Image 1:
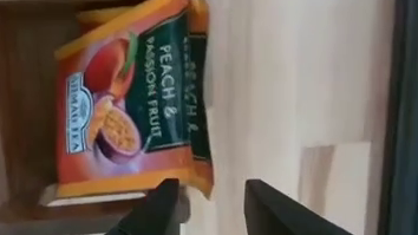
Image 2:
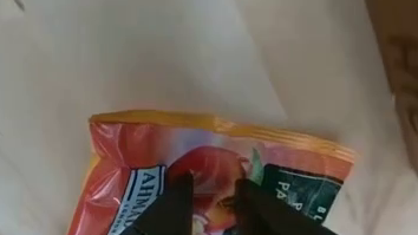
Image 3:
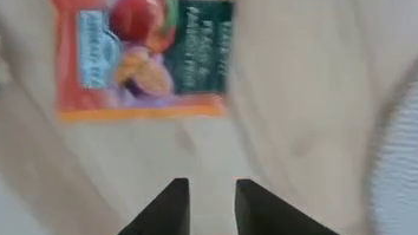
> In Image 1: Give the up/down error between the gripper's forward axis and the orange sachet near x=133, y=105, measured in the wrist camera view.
up: 16 mm
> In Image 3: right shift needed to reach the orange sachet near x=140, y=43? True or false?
false
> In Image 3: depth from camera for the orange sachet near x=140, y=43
approximately 164 mm
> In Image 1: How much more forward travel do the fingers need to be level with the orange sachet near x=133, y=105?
approximately 30 mm
